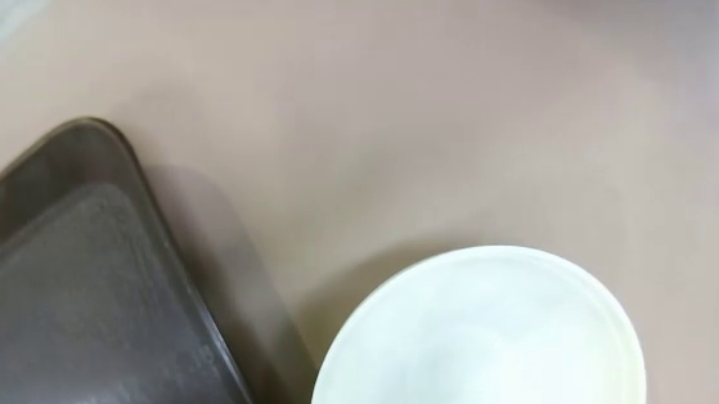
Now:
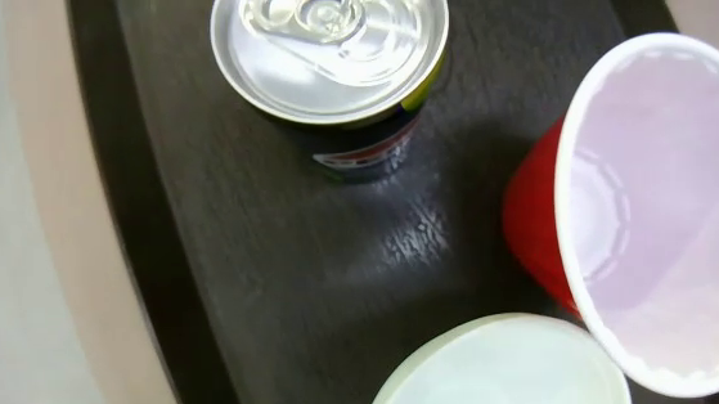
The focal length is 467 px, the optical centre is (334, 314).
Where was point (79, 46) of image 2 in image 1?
out of view
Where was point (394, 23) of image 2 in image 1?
out of view
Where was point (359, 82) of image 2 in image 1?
out of view
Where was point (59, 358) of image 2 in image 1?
out of view
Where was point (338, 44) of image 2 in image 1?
out of view
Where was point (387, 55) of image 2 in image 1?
out of view
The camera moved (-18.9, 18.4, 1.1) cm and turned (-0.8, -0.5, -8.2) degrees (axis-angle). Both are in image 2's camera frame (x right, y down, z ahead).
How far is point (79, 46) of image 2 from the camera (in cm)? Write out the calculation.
Same point in image 1: out of view, so can't triangulate
Depth by eye ~ 17.5 cm
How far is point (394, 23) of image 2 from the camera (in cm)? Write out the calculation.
Same point in image 1: out of view, so can't triangulate
Depth by eye ~ 8.3 cm
